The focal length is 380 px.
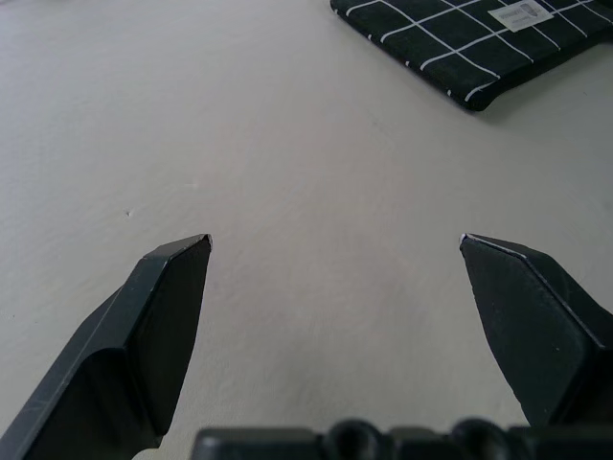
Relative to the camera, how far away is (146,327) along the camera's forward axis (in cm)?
6.3

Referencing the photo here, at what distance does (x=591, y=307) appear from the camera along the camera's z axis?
0.210 ft

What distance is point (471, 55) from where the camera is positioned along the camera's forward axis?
232 mm

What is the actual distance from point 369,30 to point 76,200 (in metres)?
0.196

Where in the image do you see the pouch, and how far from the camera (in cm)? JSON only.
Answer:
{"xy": [469, 39], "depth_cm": 24.1}

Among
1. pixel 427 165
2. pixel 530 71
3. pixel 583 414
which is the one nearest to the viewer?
pixel 583 414

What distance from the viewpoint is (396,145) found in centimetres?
19.6

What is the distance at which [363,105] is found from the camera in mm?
208

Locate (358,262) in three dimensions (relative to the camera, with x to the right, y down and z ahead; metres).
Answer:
(0.021, 0.013, 0.157)

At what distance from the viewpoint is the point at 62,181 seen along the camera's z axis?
16.1 centimetres

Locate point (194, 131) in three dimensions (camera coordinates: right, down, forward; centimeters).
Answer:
(-5.4, -4.8, 18.2)

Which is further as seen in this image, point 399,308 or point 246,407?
point 399,308

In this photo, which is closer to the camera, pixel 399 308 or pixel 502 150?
pixel 399 308

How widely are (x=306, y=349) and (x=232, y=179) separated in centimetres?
8.1

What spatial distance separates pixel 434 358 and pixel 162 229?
0.117 metres

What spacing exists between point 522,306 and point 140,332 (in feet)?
0.235

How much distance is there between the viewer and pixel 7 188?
156 mm

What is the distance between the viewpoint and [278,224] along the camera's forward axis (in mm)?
161
